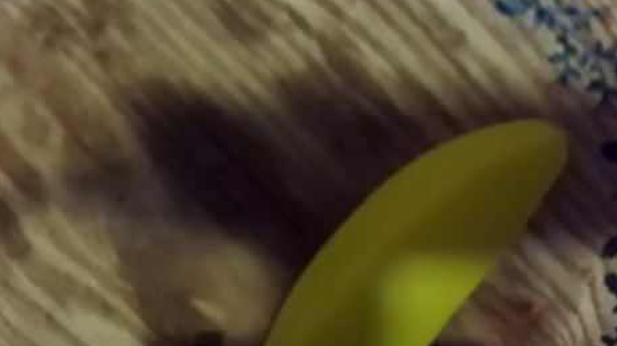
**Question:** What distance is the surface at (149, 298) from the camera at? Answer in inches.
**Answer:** 5.6in

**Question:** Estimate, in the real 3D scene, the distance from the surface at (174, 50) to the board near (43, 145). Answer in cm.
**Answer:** 5.0cm

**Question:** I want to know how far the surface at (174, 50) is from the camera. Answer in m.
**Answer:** 0.126m

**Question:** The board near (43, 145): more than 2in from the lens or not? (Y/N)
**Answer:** Y

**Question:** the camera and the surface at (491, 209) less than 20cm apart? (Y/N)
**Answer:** Y

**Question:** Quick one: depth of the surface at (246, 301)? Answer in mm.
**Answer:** 137mm

